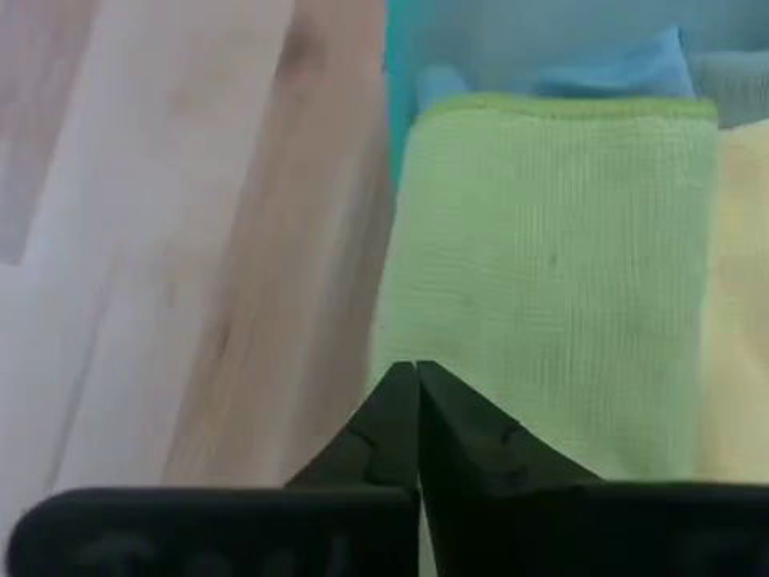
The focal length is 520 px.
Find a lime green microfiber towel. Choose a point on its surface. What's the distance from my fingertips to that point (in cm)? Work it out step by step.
Where the fingertips would meet: pixel (411, 380), depth ~ 10.9 cm
Lime green microfiber towel: pixel (545, 273), depth ~ 13.4 cm
Forward = object depth - fingertip depth = 13.4 - 10.9 = 2.5 cm
Right of the fingertips ~ 3.7 cm
Down from the fingertips ~ -2.3 cm
Distance = sqrt(forward**2 + right**2 + down**2) = sqrt(2.5**2 + 3.7**2 + (-2.3)**2) = 5.0 cm
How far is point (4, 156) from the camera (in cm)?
22.9
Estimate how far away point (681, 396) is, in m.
0.12
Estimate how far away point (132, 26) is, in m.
0.23
